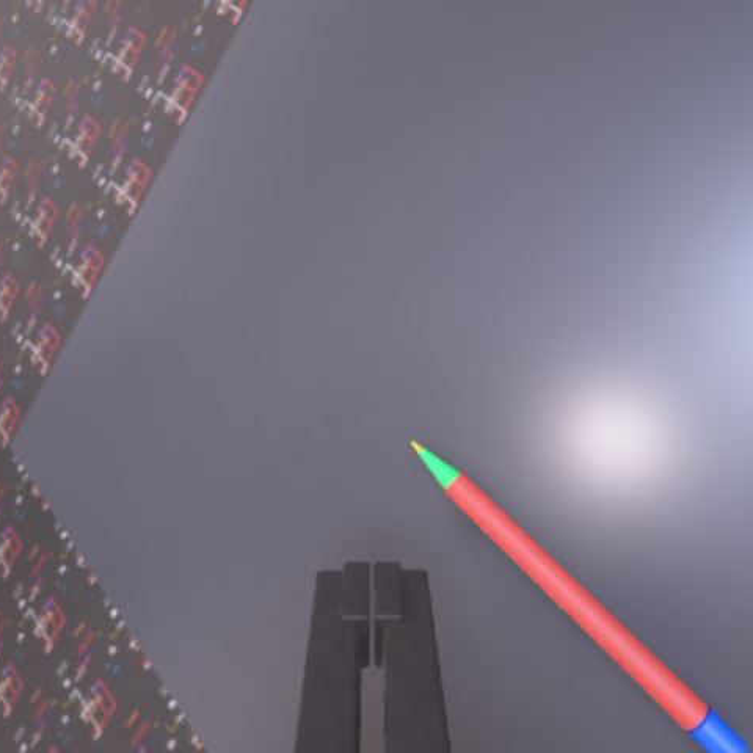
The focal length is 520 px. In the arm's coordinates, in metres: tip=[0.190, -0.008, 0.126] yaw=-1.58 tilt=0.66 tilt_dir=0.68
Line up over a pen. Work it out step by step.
Pen: pixel (589, 612)
Spot straight below the gripper: (435, 542)
Error right in the picture ≈ 0.047 m
Error up in the picture ≈ -0.013 m
Picture right, in the arm's axes = (cos(yaw), sin(yaw)) = (cos(-1.58), sin(-1.58)) = (-0.009, -1.000)
Picture up, in the arm's axes = (-sin(yaw), cos(yaw)) = (1.000, -0.009)
Move = error right * picture right + error up * picture up = 0.047 * (-0.009, -1.000) + (-0.013) * (1.000, -0.009) = (-0.013, -0.047) m
Goal = tip + move = (0.190, -0.008) + (-0.013, -0.047) = (0.177, -0.055) m
Length of the move = sqrt((-0.013)^2 + (-0.047)^2) = 0.049 m
Lined up before the move (within 0.02 m)? 0.049 >= 0.02, so no
